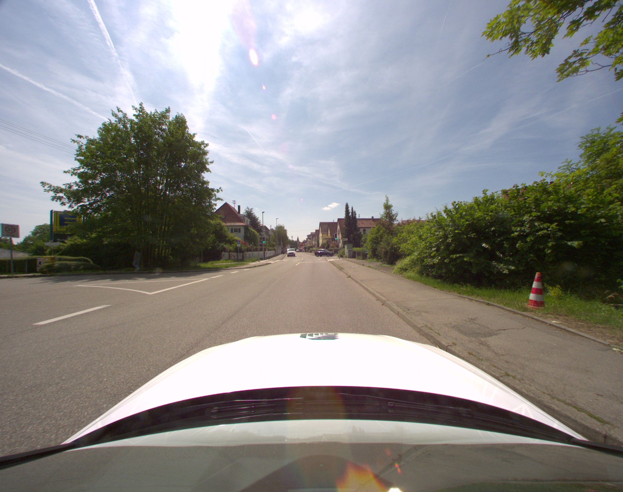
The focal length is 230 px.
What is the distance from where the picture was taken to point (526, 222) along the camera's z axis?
711 centimetres

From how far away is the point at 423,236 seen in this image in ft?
29.6

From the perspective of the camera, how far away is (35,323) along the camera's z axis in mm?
5109

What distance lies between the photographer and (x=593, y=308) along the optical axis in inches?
192

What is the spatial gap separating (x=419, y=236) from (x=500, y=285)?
145 inches

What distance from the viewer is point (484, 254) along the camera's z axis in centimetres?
756

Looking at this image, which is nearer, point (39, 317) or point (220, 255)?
point (39, 317)

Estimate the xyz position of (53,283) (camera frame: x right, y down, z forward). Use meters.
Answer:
(-12.92, 1.91, 11.50)

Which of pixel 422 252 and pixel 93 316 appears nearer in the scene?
pixel 93 316

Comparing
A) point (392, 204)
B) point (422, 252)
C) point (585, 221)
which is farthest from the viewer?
point (392, 204)

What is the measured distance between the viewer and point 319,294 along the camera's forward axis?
7687 mm

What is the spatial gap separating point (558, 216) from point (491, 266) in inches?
80.4

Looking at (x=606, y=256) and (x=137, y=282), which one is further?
(x=137, y=282)

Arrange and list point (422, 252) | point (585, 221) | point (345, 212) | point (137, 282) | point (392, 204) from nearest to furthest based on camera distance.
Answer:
point (585, 221) → point (422, 252) → point (137, 282) → point (392, 204) → point (345, 212)

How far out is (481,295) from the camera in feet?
20.3

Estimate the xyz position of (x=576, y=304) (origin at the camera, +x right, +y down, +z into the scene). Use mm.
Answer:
(5803, 1310, 5200)

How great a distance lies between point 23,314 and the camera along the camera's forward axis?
5889 millimetres

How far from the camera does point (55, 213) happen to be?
26172 mm

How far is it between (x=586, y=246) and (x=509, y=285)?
82.6 inches

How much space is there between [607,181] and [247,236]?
50.0 meters

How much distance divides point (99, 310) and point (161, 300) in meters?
1.44

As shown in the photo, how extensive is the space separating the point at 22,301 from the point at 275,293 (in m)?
8.08

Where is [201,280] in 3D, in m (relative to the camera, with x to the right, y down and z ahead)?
(-6.00, 1.85, 12.18)
